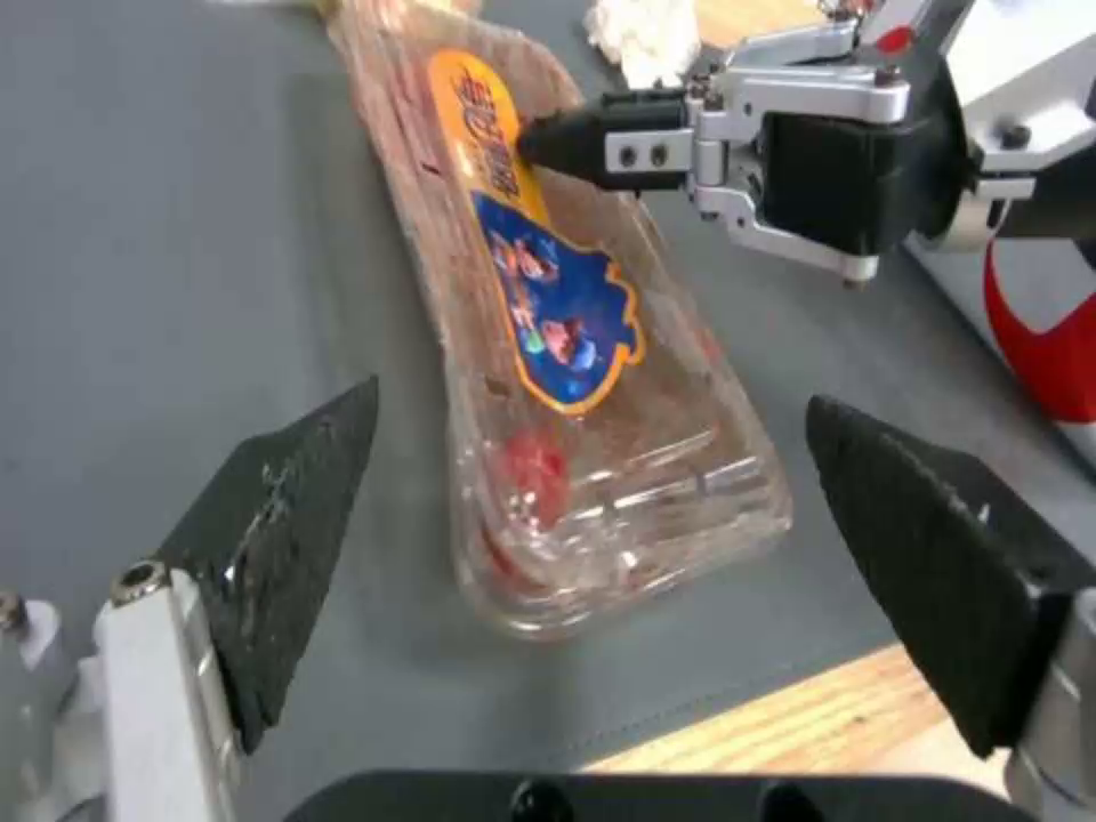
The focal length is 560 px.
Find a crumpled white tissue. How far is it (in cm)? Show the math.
Location: (639, 34)
Endpoints: (591, 45), (701, 45)
Apparent size = 701 − 591 = 110 px
Physical size ≈ 7.1 cm
Distance = focal length × physical size / apparent size = 560 × 7.1 / 110 = 36.1 cm
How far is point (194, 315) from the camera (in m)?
0.157
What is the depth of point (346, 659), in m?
0.128
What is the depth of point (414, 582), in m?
0.143
